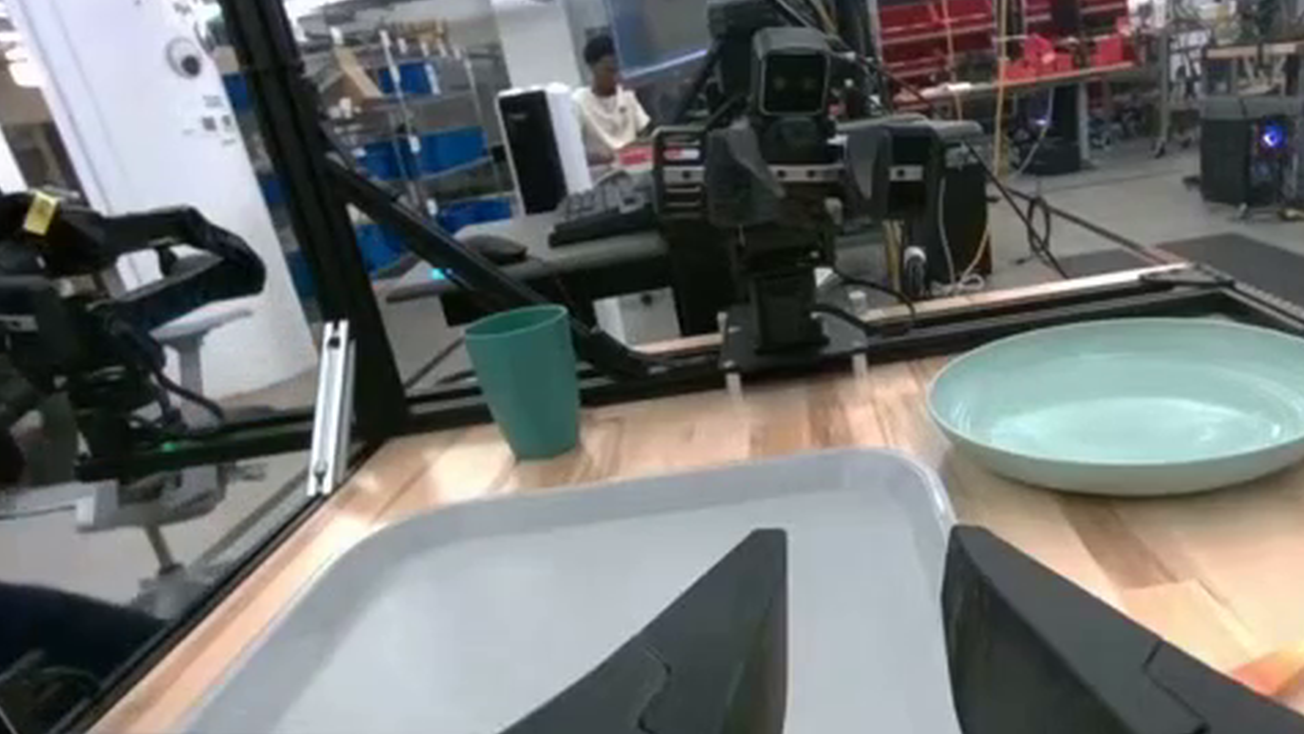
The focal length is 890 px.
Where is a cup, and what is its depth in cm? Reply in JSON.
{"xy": [519, 340], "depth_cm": 67.4}
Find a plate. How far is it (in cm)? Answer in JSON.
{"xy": [1135, 406], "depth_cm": 62.4}
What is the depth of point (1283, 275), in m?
4.182
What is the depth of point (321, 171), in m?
0.729
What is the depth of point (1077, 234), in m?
5.010
